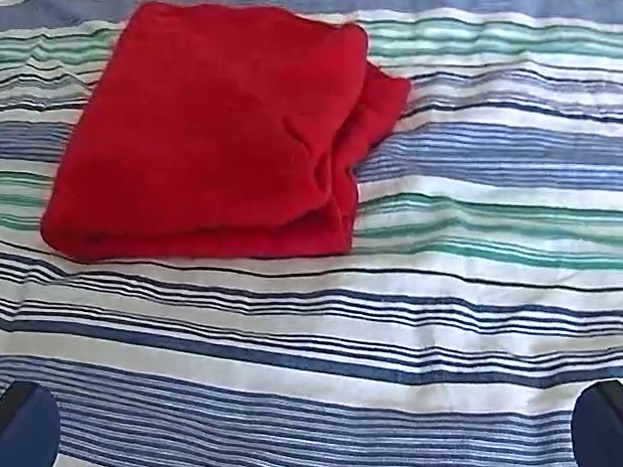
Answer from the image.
> What does the garment seen at <217, 147> measure across in cm? Answer 'NOT_FOUND' if you can't see it.
19.6 cm
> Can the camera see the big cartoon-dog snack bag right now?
no
